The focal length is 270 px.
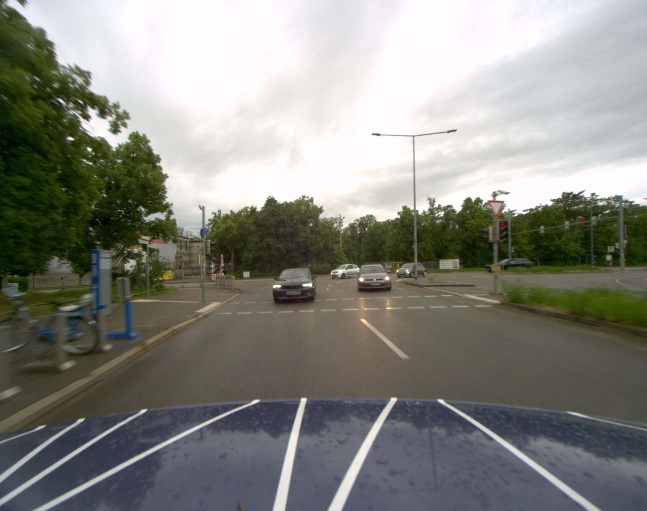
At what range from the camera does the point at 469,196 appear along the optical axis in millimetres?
51751

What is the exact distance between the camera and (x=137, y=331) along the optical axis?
6154 millimetres

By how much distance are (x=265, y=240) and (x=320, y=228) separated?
31.5ft

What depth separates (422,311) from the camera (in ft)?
29.1

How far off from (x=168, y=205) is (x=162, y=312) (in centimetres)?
1009

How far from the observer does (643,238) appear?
5440 centimetres

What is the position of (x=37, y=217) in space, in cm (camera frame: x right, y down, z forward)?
(-913, -122, 786)

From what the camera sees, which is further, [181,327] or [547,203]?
[547,203]

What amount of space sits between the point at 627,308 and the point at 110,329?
11845 millimetres

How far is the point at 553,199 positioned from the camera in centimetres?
5741

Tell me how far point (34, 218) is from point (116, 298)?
20.9ft

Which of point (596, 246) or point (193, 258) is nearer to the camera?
point (596, 246)

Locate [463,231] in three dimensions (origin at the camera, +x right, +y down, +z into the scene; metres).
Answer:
(23.12, -3.91, 46.91)

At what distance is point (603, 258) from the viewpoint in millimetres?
51546

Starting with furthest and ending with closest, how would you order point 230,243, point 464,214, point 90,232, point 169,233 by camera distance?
point 230,243 > point 464,214 > point 169,233 > point 90,232

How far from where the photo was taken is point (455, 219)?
46.4m

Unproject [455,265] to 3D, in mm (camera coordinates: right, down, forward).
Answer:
(23039, 1933, 49352)

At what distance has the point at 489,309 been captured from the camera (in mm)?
8773

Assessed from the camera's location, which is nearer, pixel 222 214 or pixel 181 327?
pixel 181 327

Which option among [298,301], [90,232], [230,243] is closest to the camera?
[298,301]

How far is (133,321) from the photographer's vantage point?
732 cm

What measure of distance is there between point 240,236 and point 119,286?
42.4 metres

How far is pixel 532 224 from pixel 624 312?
189ft
